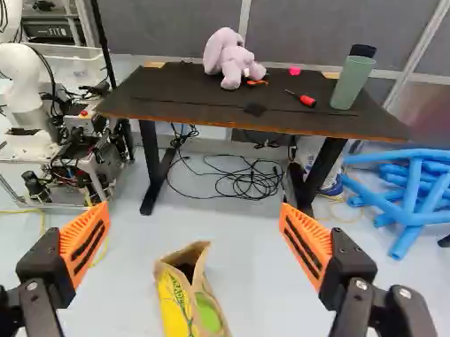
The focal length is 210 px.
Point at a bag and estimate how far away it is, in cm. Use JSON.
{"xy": [190, 312], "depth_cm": 61.6}
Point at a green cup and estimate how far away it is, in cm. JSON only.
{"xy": [353, 80], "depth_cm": 71.3}
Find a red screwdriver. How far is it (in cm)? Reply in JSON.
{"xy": [304, 99], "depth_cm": 81.0}
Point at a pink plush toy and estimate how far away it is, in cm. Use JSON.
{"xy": [231, 57], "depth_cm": 89.4}
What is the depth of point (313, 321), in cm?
81.9
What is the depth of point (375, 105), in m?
0.807
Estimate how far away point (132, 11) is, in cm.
116.7
